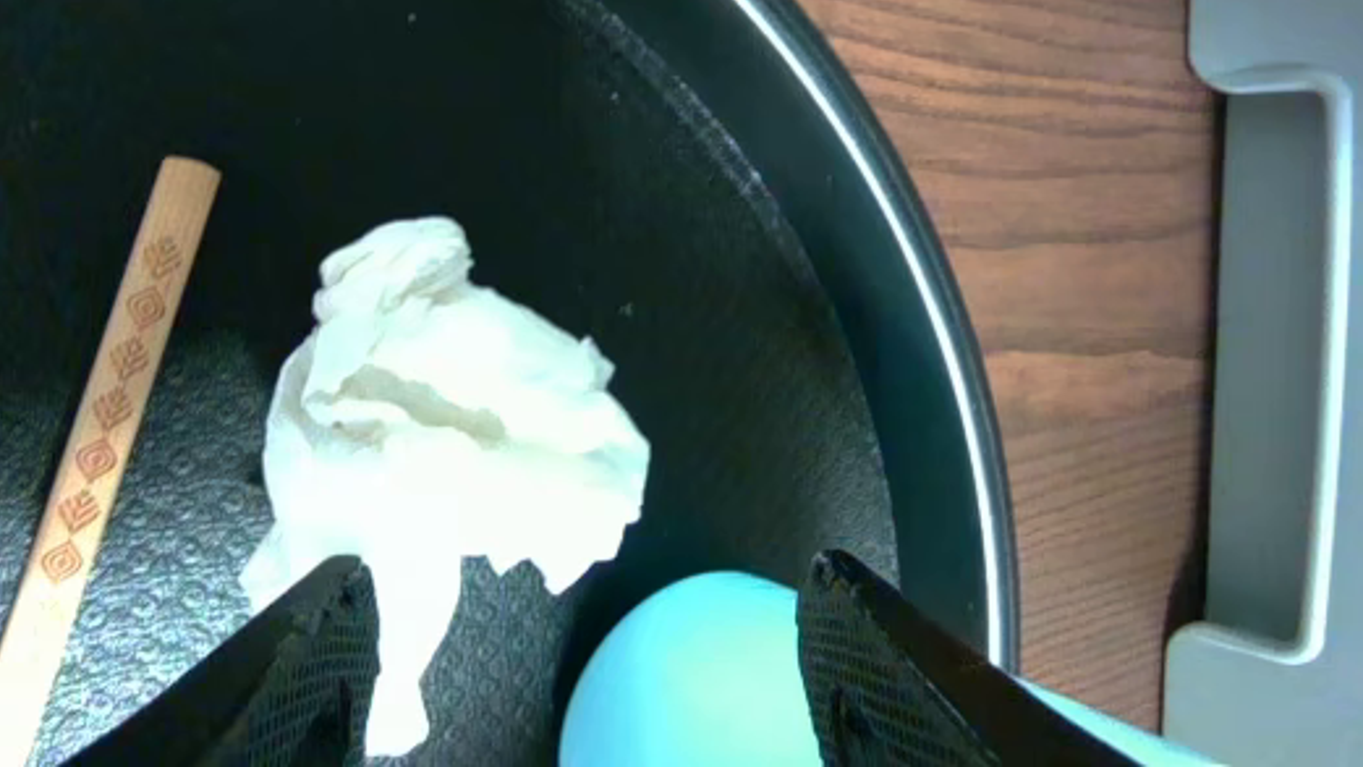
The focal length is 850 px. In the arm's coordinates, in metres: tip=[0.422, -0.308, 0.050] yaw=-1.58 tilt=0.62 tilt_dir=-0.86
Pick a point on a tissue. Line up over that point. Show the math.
Tissue: at (453, 443)
Where the gripper would land: (505, 538)
Gap right in the image ≈ -0.007 m
Gap up in the image ≈ 0.014 m
Image right, in the arm's axes = (cos(yaw), sin(yaw)) = (cos(-1.58), sin(-1.58)) = (-0.009, -1.000)
Image up, in the arm's axes = (-sin(yaw), cos(yaw)) = (1.000, -0.009)
Move = gap right · image right + gap up · image up = -0.007 · (-0.009, -1.000) + 0.014 · (1.000, -0.009) = (0.014, 0.007) m
Goal = tip + move = (0.422, -0.308) + (0.014, 0.007) = (0.436, -0.301) m
Distance to move = √(0.014² + 0.007²) = 0.016 m
Lined up before the move (within 0.02 m)? 0.016 < 0.02, so yes
